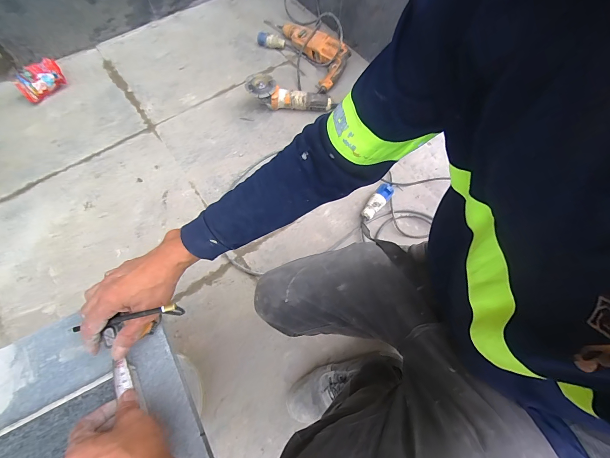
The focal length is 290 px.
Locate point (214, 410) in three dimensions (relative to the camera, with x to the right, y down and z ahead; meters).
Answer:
(-0.215, 0.430, 0.692)

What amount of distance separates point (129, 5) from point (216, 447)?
5.408 ft

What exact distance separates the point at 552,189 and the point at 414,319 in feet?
0.92

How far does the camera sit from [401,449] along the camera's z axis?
1.008 ft

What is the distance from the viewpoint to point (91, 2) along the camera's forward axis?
45.62 inches

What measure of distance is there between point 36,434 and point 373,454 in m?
0.42

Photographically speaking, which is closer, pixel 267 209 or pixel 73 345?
pixel 267 209

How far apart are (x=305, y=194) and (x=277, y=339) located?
0.51m

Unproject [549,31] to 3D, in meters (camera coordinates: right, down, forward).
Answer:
(0.134, -0.109, 0.160)

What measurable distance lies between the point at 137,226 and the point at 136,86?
628mm

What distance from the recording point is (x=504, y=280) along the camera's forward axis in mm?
273

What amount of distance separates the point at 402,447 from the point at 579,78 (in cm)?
35.0

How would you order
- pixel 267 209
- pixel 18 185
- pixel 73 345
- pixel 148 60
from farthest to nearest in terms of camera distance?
pixel 148 60 > pixel 18 185 > pixel 73 345 > pixel 267 209

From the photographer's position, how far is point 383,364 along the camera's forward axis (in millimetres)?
610

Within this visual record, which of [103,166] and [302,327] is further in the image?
[103,166]

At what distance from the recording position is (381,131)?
28.9cm

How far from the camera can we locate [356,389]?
520 millimetres

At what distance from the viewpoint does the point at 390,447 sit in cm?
30.8

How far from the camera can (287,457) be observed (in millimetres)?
331

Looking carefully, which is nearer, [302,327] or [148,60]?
[302,327]

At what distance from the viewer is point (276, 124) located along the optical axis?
3.523ft

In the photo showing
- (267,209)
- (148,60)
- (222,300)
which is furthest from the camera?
(148,60)

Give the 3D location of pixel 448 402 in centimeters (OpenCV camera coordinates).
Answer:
(17.8, 21.5, 36.1)
